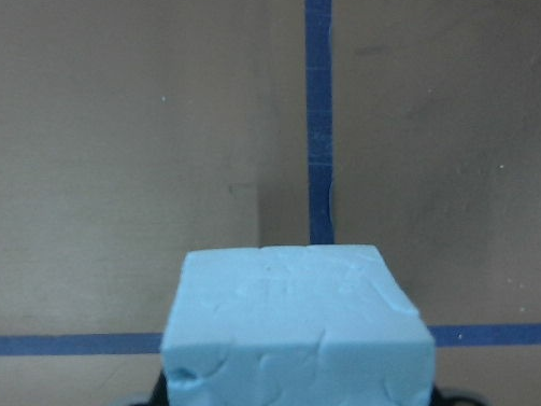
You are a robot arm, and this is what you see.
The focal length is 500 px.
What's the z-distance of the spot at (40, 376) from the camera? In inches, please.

Looks like 8.8 inches.

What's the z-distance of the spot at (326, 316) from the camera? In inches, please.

Looks like 4.7 inches.

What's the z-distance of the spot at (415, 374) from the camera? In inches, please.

Looks like 4.4 inches.

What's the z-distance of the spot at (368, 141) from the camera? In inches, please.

Looks like 7.8 inches.

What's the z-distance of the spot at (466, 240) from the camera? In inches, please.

Looks like 8.2 inches.

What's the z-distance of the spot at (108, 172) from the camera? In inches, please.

Looks like 7.9 inches.

